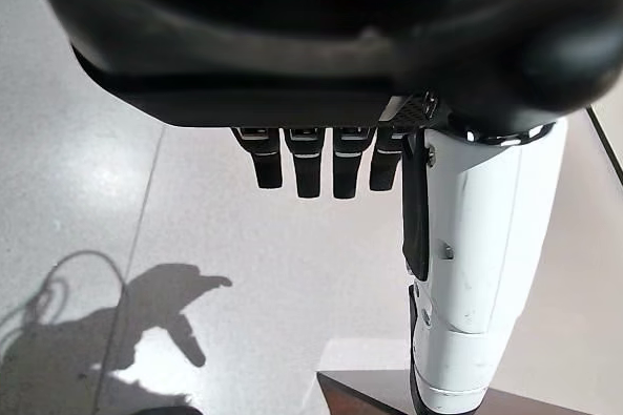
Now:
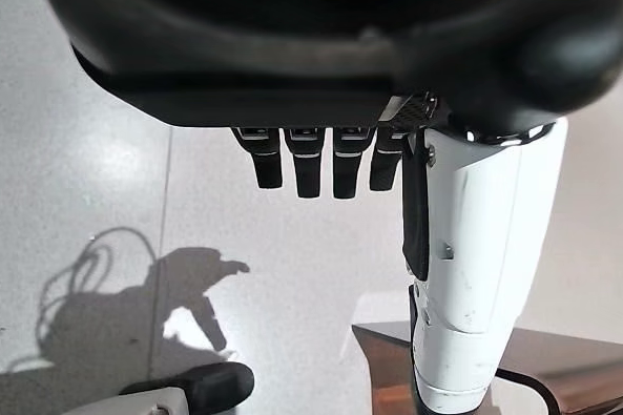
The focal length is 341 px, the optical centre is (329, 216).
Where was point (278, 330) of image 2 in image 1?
[239, 373]
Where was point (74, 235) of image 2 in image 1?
[37, 260]
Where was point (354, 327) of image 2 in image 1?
[319, 374]
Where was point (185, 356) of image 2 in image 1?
[134, 397]
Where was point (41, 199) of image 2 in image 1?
[10, 220]
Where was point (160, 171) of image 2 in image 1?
[136, 201]
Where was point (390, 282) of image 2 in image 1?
[360, 327]
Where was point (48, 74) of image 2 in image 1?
[39, 99]
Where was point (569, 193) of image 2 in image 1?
[546, 249]
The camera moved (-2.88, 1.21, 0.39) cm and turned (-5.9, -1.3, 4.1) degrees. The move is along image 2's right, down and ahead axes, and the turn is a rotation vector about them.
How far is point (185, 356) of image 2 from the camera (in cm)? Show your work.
Same point in image 1: (134, 397)
Lens distortion: small
Corrected for the turn = (134, 397) rotated by (5.9, 1.3, -4.1) degrees = (165, 365)
Shift in x = 165 − 185 = -20 px
Pixels from centre = 165 − 329 = -164 px
Depth = (focal length × move right − pixels from centre × move ahead) / shift = (341 × (-2.88) − (-164) × 0.39) / (-20) = (-982.08 − (-63.96)) / (-20) = -918.12 / (-20) = 45.9 cm
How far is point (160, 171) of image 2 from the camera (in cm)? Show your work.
Same point in image 1: (136, 201)
Lens distortion: small
Corrected for the turn = (136, 201) rotated by (5.9, 1.3, -4.1) degrees = (143, 180)
Shift in x = 143 − 160 = -17 px
Pixels from centre = 143 − 329 = -186 px
Depth = (focal length × move right − pixels from centre × move ahead) / shift = (341 × (-2.88) − (-186) × 0.39) / (-17) = (-982.08 − (-72.54)) / (-17) = -909.54 / (-17) = 53.5 cm
